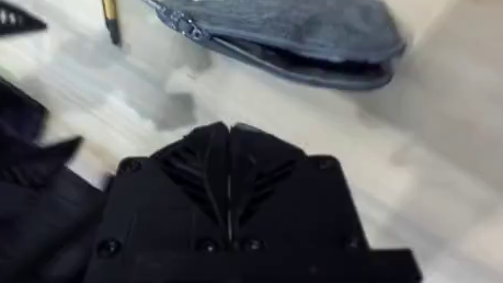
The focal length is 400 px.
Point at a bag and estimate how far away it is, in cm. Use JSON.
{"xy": [317, 35], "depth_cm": 33.9}
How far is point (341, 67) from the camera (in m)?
0.347
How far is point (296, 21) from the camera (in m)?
0.346
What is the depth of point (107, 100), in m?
0.543
